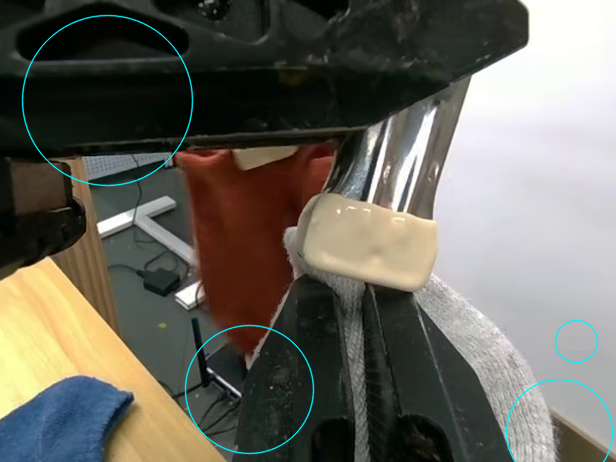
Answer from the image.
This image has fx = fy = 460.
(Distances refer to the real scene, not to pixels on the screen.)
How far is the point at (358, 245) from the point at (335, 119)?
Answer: 2.2 cm
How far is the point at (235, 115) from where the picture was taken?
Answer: 6.4 cm
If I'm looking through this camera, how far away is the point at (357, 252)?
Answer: 7.8 cm
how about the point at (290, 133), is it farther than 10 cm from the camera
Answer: No
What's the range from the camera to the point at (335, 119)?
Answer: 6.8 cm
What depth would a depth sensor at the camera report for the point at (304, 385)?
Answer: 6.4 cm
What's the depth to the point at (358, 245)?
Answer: 7.8 cm
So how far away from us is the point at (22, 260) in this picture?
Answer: 7.8 cm
